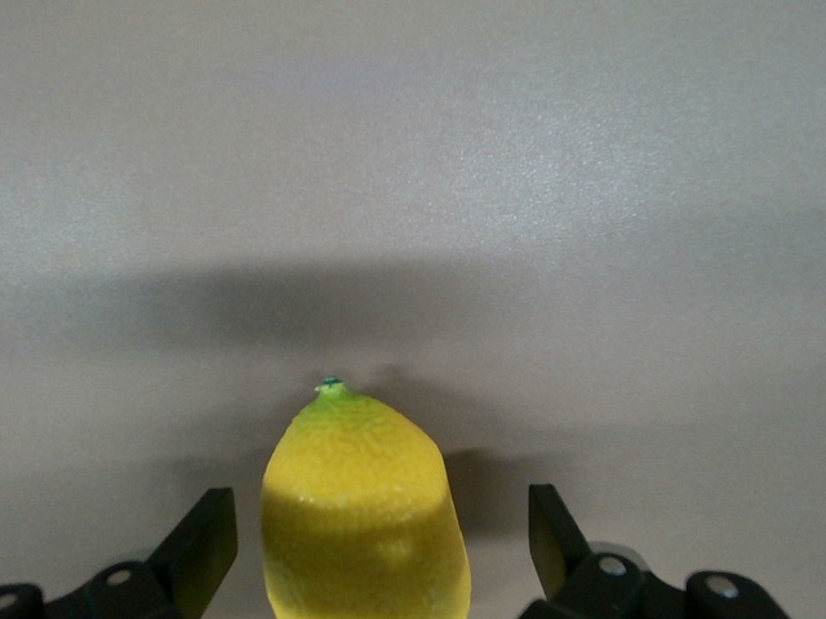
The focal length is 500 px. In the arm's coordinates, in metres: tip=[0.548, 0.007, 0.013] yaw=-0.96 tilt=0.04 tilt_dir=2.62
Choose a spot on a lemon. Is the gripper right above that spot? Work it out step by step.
Lemon: pixel (363, 534)
Where the gripper would land: (383, 493)
Gap right in the picture ~ -0.001 m
Gap up in the picture ~ 0.008 m (as if seen from straight overhead; perspective puts the point's pixel below the landing spot)
Picture right, in the arm's axes = (cos(yaw), sin(yaw)) = (cos(-0.96), sin(-0.96)) = (0.574, -0.819)
Picture up, in the arm's axes = (-sin(yaw), cos(yaw)) = (0.819, 0.574)
Move = gap right * picture right + gap up * picture up = -0.001 * (0.574, -0.819) + 0.008 * (0.819, 0.574) = (0.006, 0.005) m
New position = tip + move = (0.548, 0.007) + (0.006, 0.005) = (0.554, 0.012) m
Length of the move = sqrt(0.006**2 + 0.005**2) = 0.008 m
Lined up (within 0.02 m)? 0.008 < 0.02, so yes
